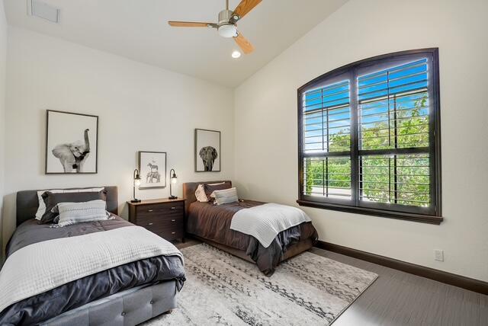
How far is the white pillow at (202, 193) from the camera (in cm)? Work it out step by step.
Opposite edges: (199, 184), (204, 202)
Real size ≈ 36.1 cm
Size in the image = √((204 - 199)² + (202 - 184)²) = 19 px
Focal length ≈ 230 px
Distance from the camera = focal length × real size / size in the image = 230 × 36.1 / 19 = 437.0 cm
